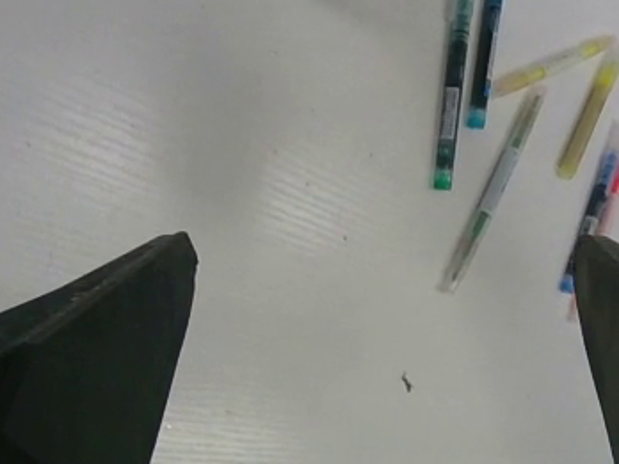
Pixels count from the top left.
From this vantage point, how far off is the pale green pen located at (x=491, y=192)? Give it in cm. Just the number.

41.0

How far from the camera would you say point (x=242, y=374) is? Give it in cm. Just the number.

32.4

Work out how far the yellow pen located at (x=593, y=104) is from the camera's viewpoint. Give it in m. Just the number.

0.469

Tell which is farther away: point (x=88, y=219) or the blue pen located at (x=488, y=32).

blue pen located at (x=488, y=32)

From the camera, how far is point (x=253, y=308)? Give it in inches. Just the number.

12.8

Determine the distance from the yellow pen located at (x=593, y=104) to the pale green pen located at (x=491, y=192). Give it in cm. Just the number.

12.8

